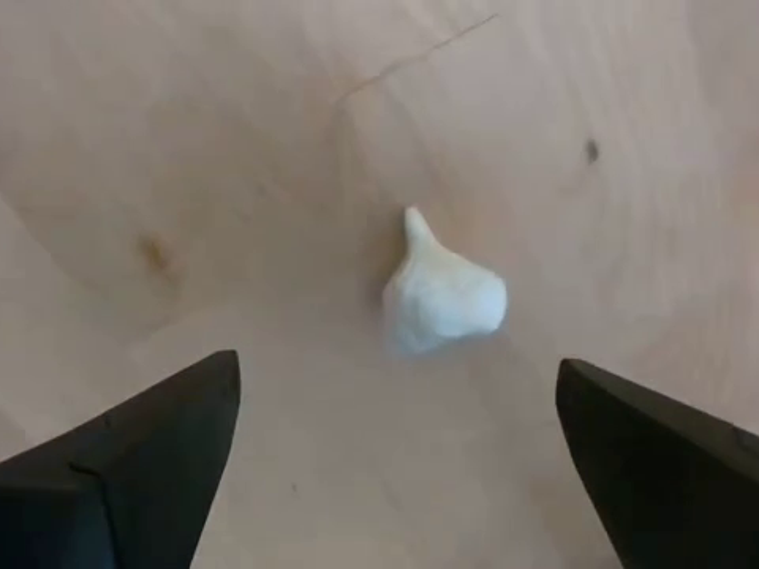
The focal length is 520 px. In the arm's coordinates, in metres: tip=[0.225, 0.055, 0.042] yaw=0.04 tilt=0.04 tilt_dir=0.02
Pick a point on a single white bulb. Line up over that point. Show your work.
Single white bulb: at (438, 297)
Where the gripper would land: (389, 309)
Gap right in the picture ≈ 0.011 m
Gap up in the picture ≈ 0.009 m
Picture right, in the arm's axes = (cos(yaw), sin(yaw)) = (cos(0.04), sin(0.04)) = (0.999, 0.040)
Picture up, in the arm's axes = (-sin(yaw), cos(yaw)) = (-0.040, 0.999)
Move = gap right × picture right + gap up × picture up = 0.011 × (0.999, 0.040) + 0.009 × (-0.040, 0.999) = (0.011, 0.009) m
Target = tip + move = (0.225, 0.055) + (0.011, 0.009) = (0.236, 0.064) m
Length of the move = √(0.011² + 0.009²) = 0.014 m
Already lined up (within 0.02 m)? 0.014 < 0.02, so yes
